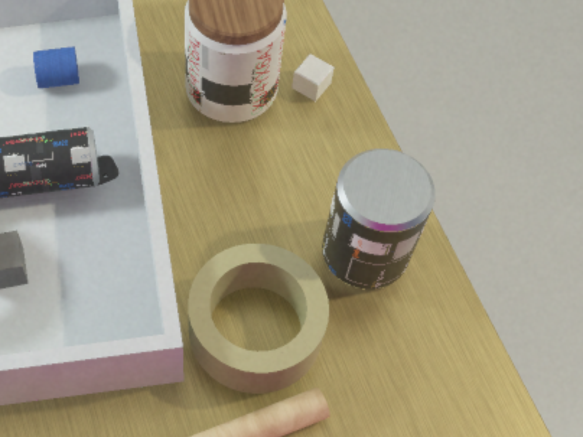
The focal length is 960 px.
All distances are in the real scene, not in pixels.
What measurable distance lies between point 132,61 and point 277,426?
0.334m

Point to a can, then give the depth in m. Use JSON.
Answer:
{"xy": [20, 163], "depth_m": 0.790}

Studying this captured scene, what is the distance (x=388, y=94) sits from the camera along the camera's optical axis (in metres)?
1.779

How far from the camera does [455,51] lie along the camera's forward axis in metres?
1.840

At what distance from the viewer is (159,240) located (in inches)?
29.32

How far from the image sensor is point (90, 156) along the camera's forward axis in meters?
0.800

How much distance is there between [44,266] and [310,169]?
254mm

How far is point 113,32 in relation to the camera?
3.059ft

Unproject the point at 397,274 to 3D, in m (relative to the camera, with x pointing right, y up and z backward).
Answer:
(0.086, -0.046, -0.812)

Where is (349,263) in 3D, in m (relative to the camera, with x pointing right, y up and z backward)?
(0.046, -0.036, -0.789)

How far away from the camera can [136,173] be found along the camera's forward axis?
0.856 meters

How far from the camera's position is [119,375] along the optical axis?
2.404 feet

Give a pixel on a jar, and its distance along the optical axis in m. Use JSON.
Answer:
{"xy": [234, 42], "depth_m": 0.793}

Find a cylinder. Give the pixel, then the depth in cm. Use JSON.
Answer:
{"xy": [55, 67], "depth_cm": 86.7}

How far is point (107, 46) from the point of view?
923 millimetres
